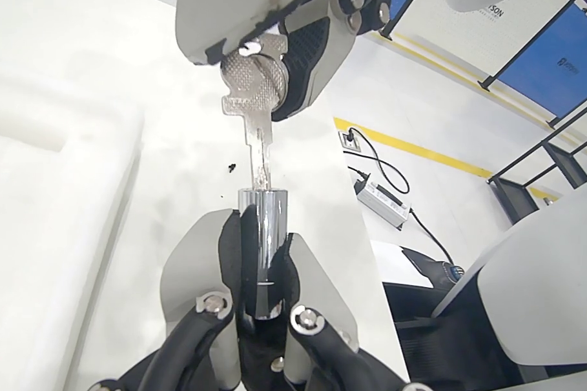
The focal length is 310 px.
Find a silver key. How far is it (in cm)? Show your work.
Location: (256, 79)
Endpoints: (253, 53), (258, 189)
Size in pixels = √((258 - 253)² + (189 - 53)²) = 136 px
Real size ≈ 4.7 cm
Distance = focal length × real size / size in pixels = 310 × 4.7 / 136 = 10.7 cm
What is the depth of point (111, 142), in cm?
24.9
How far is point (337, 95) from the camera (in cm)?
192.2
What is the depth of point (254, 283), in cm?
11.1
